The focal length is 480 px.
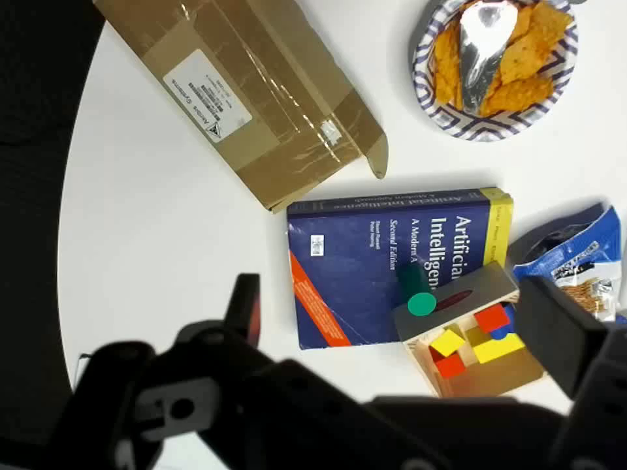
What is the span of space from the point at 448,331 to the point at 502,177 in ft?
0.633

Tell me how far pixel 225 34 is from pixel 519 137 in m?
0.331

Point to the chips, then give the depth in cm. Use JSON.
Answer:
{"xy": [527, 58], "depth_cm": 46.7}

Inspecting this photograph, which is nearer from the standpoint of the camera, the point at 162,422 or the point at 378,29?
the point at 162,422

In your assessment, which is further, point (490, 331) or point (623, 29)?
point (490, 331)

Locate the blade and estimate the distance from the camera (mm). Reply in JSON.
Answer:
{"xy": [481, 55], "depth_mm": 468}

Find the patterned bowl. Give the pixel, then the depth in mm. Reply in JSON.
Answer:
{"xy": [428, 85], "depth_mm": 476}

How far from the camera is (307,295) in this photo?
0.566 meters

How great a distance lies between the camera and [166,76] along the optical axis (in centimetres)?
44.2

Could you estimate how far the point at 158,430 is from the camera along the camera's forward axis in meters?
0.111

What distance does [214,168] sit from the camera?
540 mm

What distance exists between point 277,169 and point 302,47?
11.8cm

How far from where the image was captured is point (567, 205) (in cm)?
57.5

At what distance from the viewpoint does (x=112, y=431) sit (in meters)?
0.083

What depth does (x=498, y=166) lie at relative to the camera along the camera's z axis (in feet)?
1.799

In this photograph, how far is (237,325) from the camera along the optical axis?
12.5 centimetres

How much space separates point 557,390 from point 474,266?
300 mm

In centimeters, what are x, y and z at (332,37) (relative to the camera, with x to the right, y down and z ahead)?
(1.8, -19.5, 47.6)

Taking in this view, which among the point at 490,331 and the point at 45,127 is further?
the point at 45,127

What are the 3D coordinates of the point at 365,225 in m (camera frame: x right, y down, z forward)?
(0.056, -0.010, 0.526)
